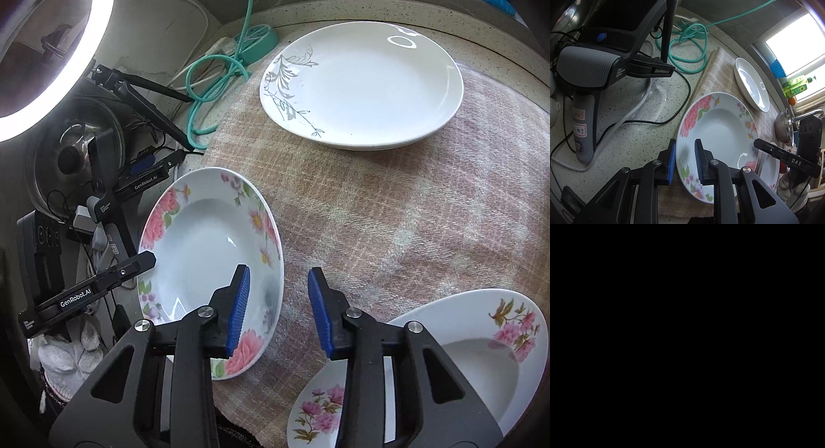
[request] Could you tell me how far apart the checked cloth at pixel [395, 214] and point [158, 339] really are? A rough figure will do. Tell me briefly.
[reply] About 15 cm apart.
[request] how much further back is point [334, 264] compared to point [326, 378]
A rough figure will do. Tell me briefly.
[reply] by 4 cm
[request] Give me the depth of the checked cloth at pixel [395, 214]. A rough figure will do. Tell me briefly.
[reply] The camera is 12 cm from the checked cloth at pixel [395, 214].
